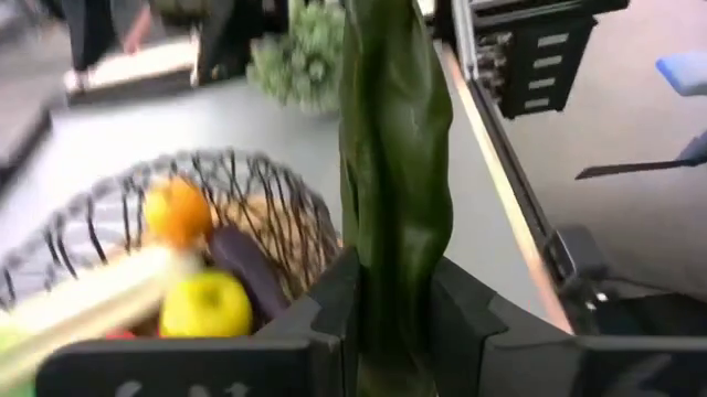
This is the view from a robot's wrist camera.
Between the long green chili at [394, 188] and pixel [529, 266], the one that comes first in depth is the long green chili at [394, 188].
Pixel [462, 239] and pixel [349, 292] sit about 31 cm from each other.
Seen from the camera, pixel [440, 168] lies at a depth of 8 cm.
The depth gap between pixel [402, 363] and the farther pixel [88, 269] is 25 cm.
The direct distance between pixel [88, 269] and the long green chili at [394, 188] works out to 39 cm.
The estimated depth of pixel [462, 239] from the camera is 37 cm.
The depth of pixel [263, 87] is 47 cm.
